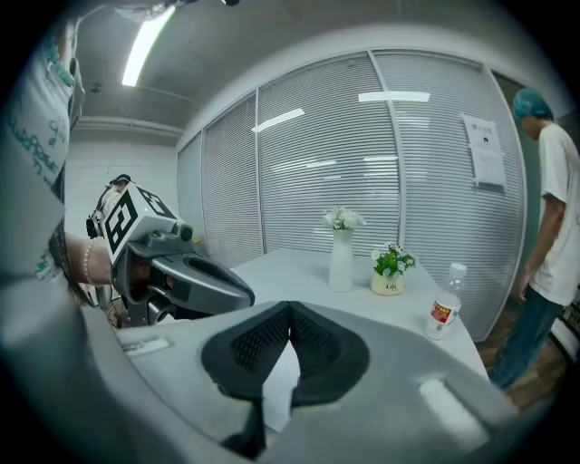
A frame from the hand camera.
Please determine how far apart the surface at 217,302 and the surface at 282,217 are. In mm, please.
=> 1073
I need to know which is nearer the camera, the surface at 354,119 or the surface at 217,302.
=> surface at 217,302
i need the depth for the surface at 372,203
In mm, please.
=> 813
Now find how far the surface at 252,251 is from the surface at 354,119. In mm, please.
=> 1471
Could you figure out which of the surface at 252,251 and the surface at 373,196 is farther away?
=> surface at 252,251
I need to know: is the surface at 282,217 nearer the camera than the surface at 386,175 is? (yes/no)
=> no
